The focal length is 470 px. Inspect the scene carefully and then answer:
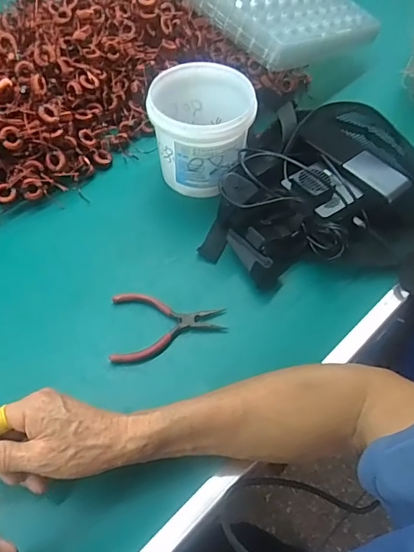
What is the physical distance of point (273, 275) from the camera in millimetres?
540

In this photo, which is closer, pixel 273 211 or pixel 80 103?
pixel 273 211

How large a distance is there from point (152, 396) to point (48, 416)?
0.108 m

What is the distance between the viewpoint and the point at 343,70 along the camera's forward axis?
29.04 inches

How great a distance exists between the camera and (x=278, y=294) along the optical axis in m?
0.545

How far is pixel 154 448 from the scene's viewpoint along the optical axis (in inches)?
15.53

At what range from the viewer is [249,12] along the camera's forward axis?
2.086 feet

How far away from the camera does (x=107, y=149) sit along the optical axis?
65.1 cm

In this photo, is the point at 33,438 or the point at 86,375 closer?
the point at 33,438

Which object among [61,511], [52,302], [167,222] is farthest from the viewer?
[167,222]

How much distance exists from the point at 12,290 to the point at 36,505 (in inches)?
9.23

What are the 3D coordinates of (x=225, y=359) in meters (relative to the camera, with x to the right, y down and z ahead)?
(0.020, 0.088, 0.493)

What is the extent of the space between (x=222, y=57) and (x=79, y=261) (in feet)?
1.275

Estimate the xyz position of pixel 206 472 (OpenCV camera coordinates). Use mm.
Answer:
(0, 175, 417)

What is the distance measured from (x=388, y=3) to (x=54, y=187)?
67.7cm

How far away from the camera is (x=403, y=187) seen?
560 mm

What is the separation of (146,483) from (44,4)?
612mm

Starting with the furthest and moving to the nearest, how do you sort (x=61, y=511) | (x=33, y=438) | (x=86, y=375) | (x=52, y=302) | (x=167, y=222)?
(x=167, y=222) > (x=52, y=302) > (x=86, y=375) > (x=61, y=511) > (x=33, y=438)

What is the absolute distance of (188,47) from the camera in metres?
0.691

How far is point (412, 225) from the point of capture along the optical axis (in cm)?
56.1

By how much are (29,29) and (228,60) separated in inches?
11.19

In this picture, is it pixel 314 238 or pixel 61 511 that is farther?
pixel 314 238

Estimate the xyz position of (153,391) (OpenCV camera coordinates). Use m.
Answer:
(-0.052, 0.113, 0.459)
